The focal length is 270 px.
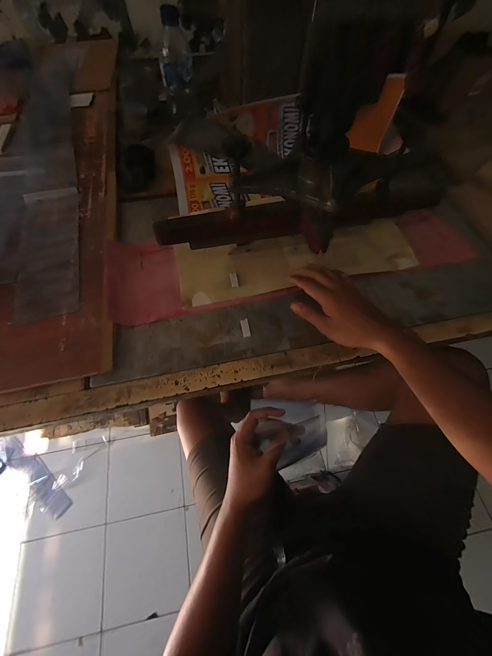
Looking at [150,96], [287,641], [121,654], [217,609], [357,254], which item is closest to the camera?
[287,641]

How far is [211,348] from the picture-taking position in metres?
0.416

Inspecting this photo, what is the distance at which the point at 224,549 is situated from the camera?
14.37 inches

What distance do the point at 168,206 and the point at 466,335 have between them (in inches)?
24.06

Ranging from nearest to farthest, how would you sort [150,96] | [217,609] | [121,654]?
[217,609], [150,96], [121,654]

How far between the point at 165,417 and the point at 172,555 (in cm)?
51.7

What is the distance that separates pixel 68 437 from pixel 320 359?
4.294 feet

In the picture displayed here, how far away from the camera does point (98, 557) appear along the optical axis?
1003mm

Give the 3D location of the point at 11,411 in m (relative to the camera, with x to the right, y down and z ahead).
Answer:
(-0.323, 0.115, 0.366)

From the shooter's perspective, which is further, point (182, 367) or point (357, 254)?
point (357, 254)

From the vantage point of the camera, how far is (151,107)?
69.1 centimetres

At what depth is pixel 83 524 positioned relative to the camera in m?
1.042

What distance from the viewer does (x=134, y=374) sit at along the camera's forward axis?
0.393 m

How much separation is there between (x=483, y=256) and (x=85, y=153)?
88.8 centimetres

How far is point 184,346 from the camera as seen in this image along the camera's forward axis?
16.36 inches

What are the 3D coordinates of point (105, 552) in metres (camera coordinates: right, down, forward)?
(-0.532, 0.851, 1.011)

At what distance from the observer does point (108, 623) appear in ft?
3.067

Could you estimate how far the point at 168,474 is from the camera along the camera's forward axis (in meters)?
1.119

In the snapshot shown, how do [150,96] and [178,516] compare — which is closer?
[150,96]

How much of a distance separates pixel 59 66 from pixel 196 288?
39.40 inches

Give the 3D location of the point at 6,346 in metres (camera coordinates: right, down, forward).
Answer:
(-0.357, 0.028, 0.398)

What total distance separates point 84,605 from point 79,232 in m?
1.268
